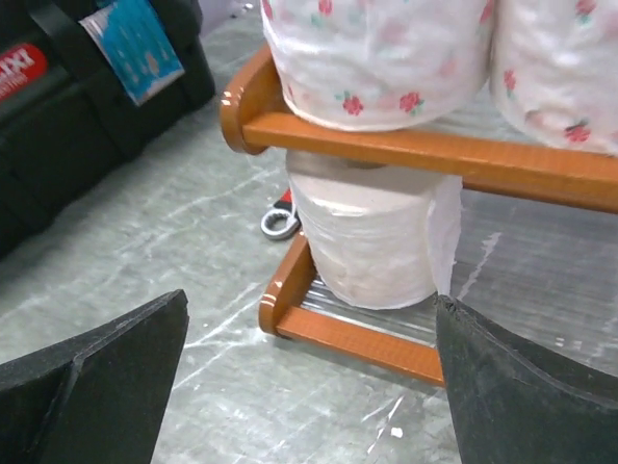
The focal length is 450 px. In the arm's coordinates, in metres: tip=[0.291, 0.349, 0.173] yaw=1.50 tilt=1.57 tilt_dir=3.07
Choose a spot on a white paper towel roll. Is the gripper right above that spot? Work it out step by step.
White paper towel roll: at (380, 213)
Where the gripper would land: (370, 451)
Gap right in the image ~ 0.025 m
Gap up in the image ~ 0.082 m
Image right, in the arm's axes = (cos(yaw), sin(yaw)) = (cos(1.50), sin(1.50)) = (0.071, 0.997)
Image up, in the arm's axes = (-sin(yaw), cos(yaw)) = (-0.997, 0.071)
Move = gap right * image right + gap up * image up = 0.025 * (0.071, 0.997) + 0.082 * (-0.997, 0.071) = (-0.080, 0.031) m
Goal = tip + move = (0.291, 0.349) + (-0.080, 0.031) = (0.211, 0.380) m
Length of the move = sqrt((-0.080)**2 + 0.031**2) = 0.086 m
Lined up (within 0.02 m)? 0.086 >= 0.02, so no
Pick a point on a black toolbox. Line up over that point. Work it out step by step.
Black toolbox: at (33, 143)
Where the gripper would land: (370, 451)
Gap right in the image ~ -0.271 m
Gap up in the image ~ 0.243 m
Image right, in the arm's axes = (cos(yaw), sin(yaw)) = (cos(1.50), sin(1.50)) = (0.071, 0.997)
Image up, in the arm's axes = (-sin(yaw), cos(yaw)) = (-0.997, 0.071)
Move = gap right * image right + gap up * image up = -0.271 * (0.071, 0.997) + 0.243 * (-0.997, 0.071) = (-0.262, -0.253) m
Goal = tip + move = (0.291, 0.349) + (-0.262, -0.253) = (0.029, 0.096) m
Length of the move = sqrt((-0.262)**2 + (-0.253)**2) = 0.364 m
Lined up to begin with (within 0.02 m)? 0.364 >= 0.02, so no
